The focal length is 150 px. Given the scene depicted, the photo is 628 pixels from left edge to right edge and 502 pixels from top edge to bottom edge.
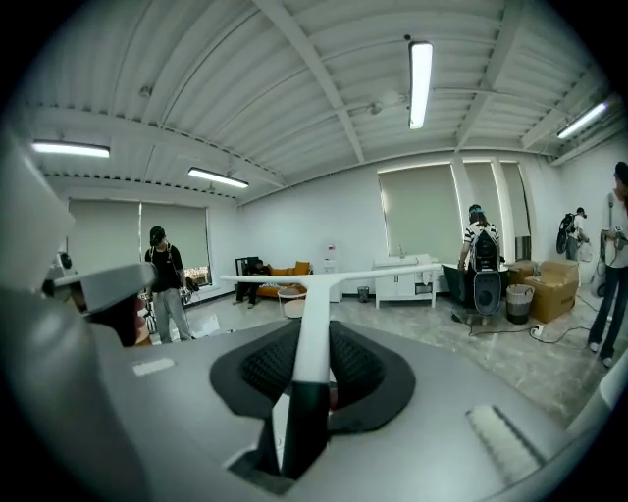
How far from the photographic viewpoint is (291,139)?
1923 mm

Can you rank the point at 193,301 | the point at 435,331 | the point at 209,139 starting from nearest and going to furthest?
the point at 435,331, the point at 209,139, the point at 193,301

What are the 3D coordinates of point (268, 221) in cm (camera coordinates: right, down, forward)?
(-126.9, -68.0, 366.0)

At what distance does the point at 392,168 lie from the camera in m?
2.428

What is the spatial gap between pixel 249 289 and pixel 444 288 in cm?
379.5

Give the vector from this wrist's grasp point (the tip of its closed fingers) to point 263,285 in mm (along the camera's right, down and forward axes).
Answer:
(-1186, 804, 2977)

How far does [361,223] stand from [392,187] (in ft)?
2.943

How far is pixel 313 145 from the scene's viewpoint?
2136 millimetres

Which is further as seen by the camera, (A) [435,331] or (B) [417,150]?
(B) [417,150]

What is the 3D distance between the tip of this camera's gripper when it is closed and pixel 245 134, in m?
2.440

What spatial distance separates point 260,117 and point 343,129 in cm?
116.7

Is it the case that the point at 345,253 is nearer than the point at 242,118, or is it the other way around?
the point at 242,118

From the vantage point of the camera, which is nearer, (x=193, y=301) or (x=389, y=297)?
(x=389, y=297)

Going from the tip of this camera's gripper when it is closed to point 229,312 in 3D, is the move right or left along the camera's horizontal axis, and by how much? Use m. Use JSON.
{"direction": "left", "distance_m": 1.730}

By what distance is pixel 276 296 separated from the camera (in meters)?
2.944

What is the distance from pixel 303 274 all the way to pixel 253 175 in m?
2.215

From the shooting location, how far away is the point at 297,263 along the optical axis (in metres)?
3.264

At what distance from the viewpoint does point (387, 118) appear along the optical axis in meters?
1.503

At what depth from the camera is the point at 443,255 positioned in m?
2.177

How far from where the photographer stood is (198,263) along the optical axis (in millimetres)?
3076

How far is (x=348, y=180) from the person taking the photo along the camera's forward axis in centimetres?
279.2

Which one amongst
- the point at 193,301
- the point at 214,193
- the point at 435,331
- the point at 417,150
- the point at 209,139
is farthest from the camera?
the point at 214,193

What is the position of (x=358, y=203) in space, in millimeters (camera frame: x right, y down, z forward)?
(808, -858, 2744)

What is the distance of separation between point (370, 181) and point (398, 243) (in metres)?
1.302

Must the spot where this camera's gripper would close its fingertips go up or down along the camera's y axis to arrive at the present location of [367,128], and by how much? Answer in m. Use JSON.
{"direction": "up", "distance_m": 1.798}

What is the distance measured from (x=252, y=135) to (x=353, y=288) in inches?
124.22

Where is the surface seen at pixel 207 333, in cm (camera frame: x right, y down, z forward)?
(-160.6, 127.0, 166.5)
